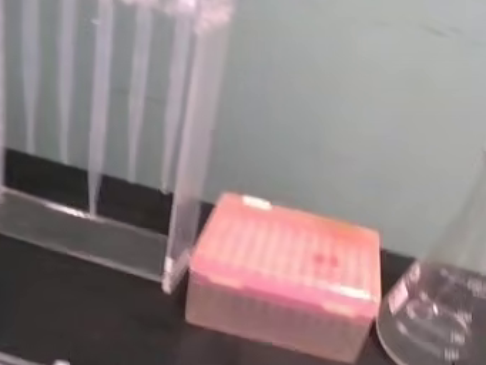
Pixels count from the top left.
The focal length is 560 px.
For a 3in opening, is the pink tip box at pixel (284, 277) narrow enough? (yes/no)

no

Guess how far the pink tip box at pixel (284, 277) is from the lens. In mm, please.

331mm

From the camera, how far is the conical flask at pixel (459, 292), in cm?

33.2cm

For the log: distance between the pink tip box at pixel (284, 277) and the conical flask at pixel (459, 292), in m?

0.104m

